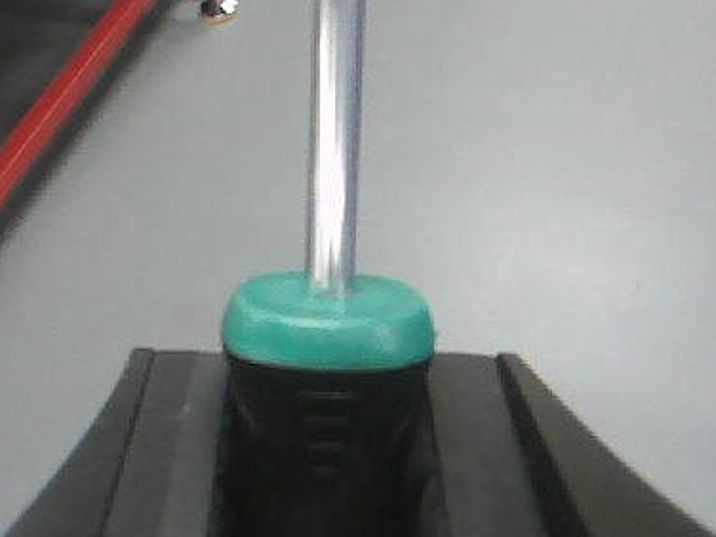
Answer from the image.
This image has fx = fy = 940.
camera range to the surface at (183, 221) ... 1561mm
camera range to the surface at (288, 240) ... 1521mm
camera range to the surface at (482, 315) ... 1427mm
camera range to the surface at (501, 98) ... 1703mm
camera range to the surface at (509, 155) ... 1618mm
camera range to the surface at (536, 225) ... 1521mm
